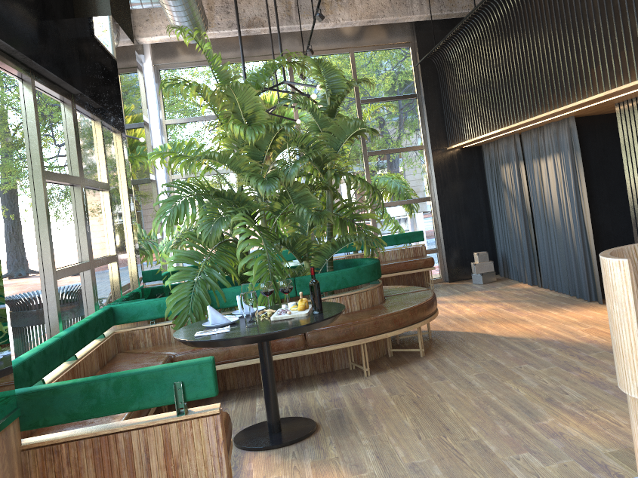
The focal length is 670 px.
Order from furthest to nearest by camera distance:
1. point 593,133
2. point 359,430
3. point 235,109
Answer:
point 593,133
point 235,109
point 359,430

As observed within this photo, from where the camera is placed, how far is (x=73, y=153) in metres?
5.73

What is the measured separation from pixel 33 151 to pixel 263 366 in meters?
2.16

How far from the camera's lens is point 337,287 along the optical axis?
233 inches

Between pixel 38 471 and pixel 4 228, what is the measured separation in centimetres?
177

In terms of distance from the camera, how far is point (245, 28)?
9.17 m

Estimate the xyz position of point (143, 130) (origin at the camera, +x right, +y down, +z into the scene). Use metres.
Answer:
(-1.73, -1.08, 6.74)

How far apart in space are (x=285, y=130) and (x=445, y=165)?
4.74 metres

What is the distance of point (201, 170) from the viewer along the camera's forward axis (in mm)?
10074

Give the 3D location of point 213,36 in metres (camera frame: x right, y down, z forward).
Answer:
(-1.48, -2.83, 9.34)

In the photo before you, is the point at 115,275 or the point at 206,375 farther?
the point at 115,275

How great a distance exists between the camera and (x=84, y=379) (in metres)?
2.97

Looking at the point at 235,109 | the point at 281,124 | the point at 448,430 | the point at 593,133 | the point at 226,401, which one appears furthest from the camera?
the point at 593,133

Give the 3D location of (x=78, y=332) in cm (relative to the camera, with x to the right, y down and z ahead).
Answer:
(-158, 61, 472)

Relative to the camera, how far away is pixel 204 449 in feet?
9.76

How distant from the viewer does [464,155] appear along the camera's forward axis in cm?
1014

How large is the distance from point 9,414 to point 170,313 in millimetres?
2939

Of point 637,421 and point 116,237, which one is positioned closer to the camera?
point 637,421

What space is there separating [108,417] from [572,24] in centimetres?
477

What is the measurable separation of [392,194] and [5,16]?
692 centimetres

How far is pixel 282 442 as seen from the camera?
4.29 meters

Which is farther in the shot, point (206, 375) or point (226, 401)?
point (226, 401)

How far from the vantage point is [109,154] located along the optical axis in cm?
581
